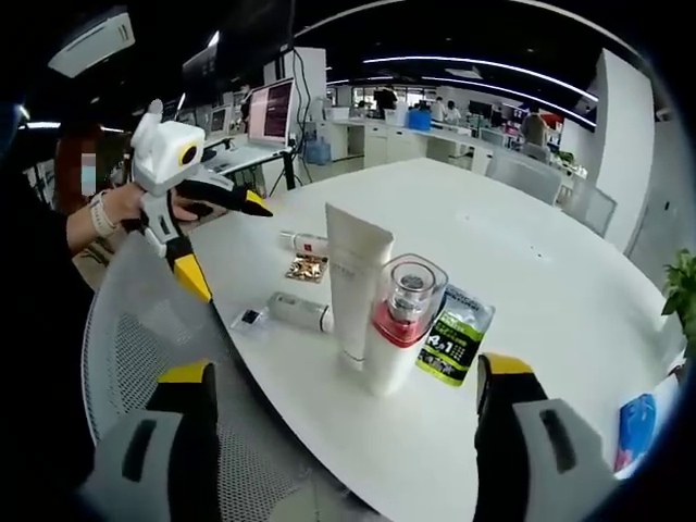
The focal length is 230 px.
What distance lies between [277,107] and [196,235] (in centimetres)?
47.3

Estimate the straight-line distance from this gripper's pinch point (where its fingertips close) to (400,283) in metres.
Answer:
0.047

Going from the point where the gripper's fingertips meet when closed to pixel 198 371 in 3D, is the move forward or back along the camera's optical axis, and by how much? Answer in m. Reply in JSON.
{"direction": "back", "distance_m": 0.050}

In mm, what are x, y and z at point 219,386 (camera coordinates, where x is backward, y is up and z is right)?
(-223, -158, -159)

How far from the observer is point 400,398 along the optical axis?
0.706 ft

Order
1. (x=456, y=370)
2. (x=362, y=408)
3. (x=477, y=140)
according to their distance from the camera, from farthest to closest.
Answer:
(x=477, y=140) > (x=456, y=370) > (x=362, y=408)

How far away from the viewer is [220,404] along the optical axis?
20.4 centimetres

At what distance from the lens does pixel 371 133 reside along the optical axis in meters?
2.746

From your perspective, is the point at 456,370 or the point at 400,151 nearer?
the point at 456,370

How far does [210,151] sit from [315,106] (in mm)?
3441

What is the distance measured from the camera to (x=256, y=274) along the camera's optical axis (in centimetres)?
38.5

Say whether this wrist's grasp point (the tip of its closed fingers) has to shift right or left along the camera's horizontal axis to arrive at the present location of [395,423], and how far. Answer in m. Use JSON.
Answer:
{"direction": "right", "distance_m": 0.040}

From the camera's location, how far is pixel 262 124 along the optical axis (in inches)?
27.14

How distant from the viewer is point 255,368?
0.245m

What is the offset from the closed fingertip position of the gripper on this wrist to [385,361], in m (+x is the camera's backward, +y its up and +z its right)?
(-0.040, -0.025, 0.020)

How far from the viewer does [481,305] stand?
12.30 inches

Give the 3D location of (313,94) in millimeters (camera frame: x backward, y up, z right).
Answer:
(-3564, 3228, -627)

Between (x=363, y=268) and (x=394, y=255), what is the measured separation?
0.278 metres

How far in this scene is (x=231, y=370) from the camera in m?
0.244

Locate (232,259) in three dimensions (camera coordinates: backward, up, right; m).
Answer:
(-0.422, 0.002, -0.229)

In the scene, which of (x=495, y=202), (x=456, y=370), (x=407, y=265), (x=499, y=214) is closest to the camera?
(x=407, y=265)

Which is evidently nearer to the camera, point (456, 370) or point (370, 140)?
point (456, 370)

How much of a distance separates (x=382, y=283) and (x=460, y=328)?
0.208 metres

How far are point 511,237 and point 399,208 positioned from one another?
0.313 metres

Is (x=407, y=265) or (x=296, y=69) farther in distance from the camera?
(x=296, y=69)

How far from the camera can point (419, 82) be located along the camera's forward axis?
4180mm

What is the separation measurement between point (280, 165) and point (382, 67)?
4448mm
